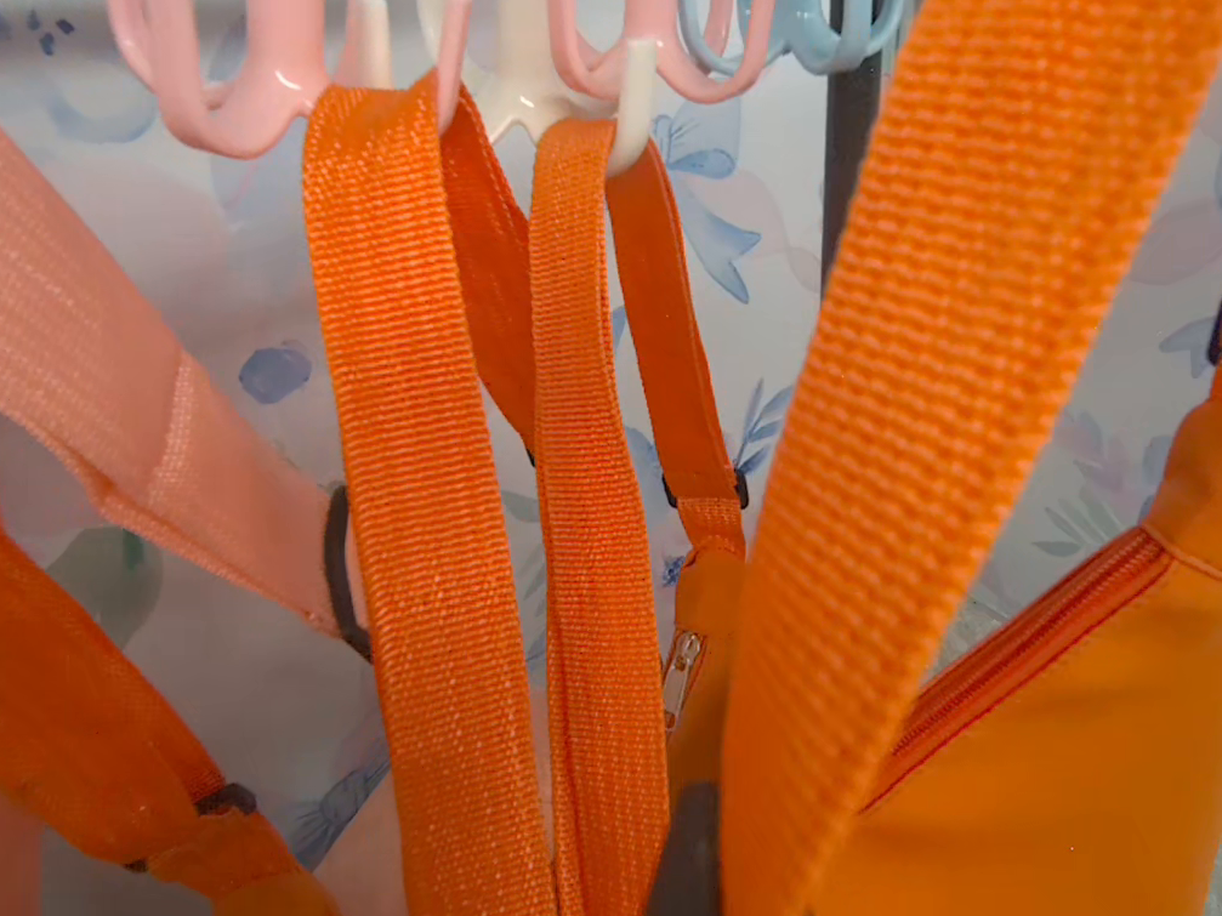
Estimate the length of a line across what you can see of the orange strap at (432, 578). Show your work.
True size ≈ 2.4 cm
Edge pixels: (365, 589), (510, 567)
Apparent size = sqrt((510 - 365)^2 + (589 - 567)^2) = 147 px
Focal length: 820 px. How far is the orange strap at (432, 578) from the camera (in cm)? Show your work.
Distance from the camera = focal length * true size / apparent size = 820 * 2.4 / 147 = 13.4 cm
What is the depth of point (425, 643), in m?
0.141
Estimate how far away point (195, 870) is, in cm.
22.7
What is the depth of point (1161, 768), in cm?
21.3
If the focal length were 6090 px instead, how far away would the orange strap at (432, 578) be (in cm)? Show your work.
Distance from the camera = focal length * true size / apparent size = 6090 * 2.4 / 147 = 99.4 cm
